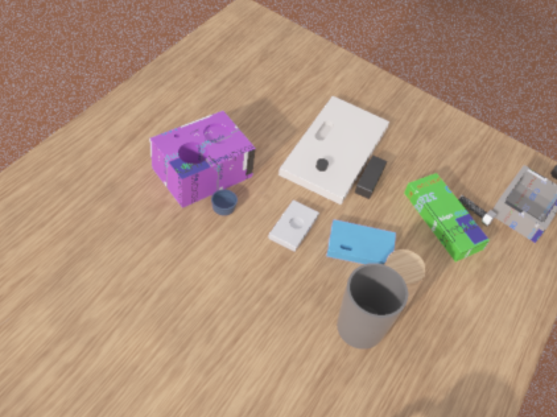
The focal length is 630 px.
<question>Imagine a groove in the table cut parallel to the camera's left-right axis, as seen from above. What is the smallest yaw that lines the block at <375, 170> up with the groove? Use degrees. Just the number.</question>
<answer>65</answer>
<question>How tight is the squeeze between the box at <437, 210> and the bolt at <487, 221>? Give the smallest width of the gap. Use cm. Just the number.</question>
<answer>0.9</answer>
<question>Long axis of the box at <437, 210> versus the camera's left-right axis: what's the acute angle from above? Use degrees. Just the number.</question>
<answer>63</answer>
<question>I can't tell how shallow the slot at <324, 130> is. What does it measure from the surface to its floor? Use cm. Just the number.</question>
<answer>0.8</answer>
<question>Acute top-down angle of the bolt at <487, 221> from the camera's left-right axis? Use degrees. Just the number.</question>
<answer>43</answer>
